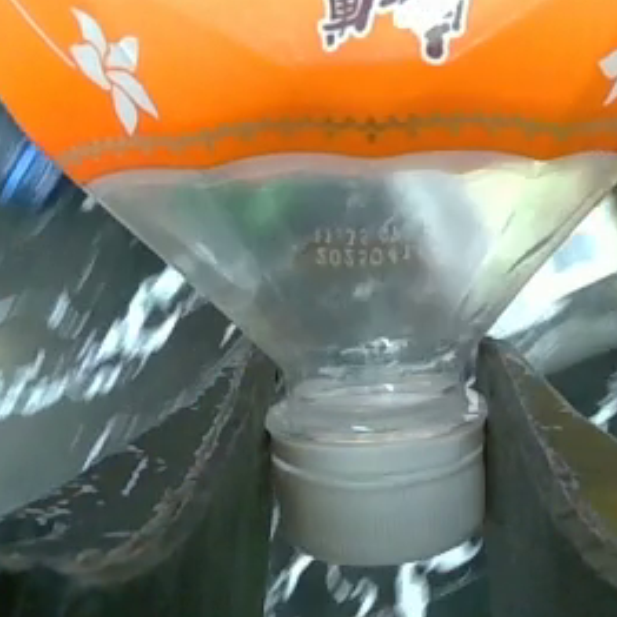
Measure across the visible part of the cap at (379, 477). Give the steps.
Actual span ≈ 1.8 cm
Edge pixels: (377, 432), (384, 563)
Span in pixels = √((384 − 377)² + (563 − 432)²) = 131 px
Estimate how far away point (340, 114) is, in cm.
9.6
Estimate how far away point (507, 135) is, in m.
0.101
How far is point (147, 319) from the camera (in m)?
0.422
